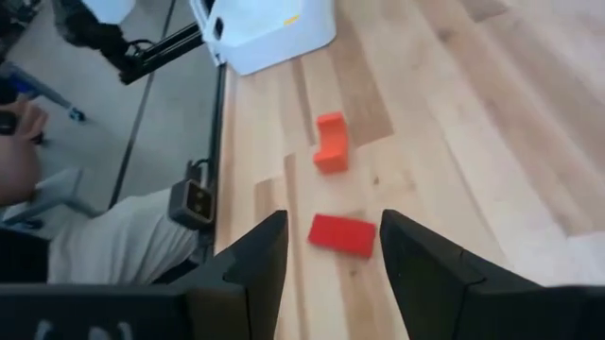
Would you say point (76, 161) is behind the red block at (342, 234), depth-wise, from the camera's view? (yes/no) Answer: Yes.
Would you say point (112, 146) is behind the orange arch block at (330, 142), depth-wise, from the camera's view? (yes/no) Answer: Yes.
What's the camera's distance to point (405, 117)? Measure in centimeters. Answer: Around 33.5 centimeters.
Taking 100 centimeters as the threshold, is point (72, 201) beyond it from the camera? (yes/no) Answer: No.
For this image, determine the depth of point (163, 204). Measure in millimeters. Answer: Around 655 millimeters.
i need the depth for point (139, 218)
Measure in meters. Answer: Around 0.651 meters.
